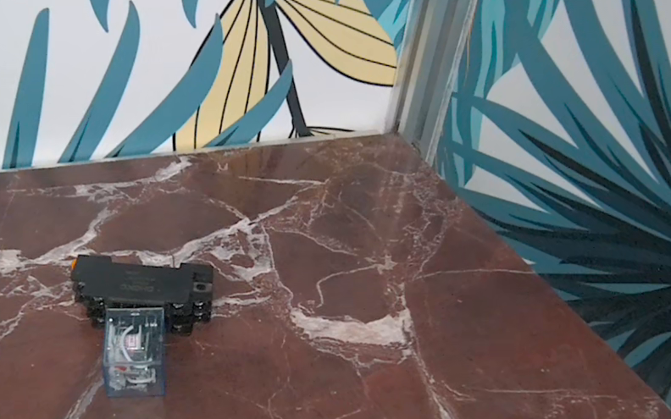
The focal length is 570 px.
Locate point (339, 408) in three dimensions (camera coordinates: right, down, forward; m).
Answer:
(0.001, 0.086, 0.259)

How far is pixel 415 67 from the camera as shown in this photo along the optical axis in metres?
0.51

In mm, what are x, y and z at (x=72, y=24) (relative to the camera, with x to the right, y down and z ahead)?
(-183, -118, 394)

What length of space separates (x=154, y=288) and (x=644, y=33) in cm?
29.3

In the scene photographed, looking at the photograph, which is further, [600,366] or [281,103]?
[281,103]

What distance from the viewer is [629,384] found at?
30.6cm

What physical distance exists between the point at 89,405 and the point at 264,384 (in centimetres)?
8.2

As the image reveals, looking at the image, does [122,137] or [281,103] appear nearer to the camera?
[122,137]

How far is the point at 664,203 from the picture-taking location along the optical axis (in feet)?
1.17

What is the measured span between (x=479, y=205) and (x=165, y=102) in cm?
25.9

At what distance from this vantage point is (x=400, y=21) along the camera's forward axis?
508mm

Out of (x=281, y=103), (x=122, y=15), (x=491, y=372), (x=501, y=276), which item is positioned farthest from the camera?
(x=281, y=103)

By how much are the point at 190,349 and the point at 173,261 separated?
68 mm

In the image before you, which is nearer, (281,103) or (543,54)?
(543,54)

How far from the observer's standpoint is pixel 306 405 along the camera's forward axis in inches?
10.09

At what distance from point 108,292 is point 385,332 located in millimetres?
145

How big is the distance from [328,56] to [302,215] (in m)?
0.16

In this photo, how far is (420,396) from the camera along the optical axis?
10.76 inches

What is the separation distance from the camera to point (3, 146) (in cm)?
40.4

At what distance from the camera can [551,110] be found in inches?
16.70

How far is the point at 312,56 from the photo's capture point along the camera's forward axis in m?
0.49

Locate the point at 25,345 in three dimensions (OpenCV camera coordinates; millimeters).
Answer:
(-152, 61, 254)

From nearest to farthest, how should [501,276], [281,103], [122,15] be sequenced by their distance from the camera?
[501,276], [122,15], [281,103]
